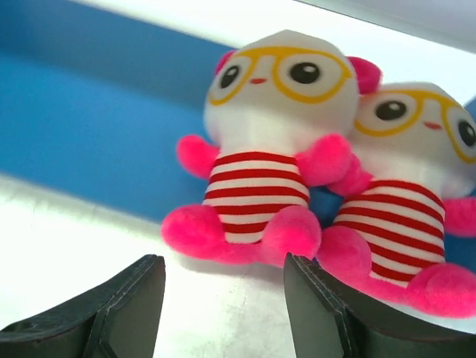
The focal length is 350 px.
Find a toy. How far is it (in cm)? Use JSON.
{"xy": [417, 145], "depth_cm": 25.3}
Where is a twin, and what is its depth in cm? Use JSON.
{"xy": [302, 116], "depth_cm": 24.7}
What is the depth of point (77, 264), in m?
0.292
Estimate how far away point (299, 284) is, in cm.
11.9
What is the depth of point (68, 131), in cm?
31.5
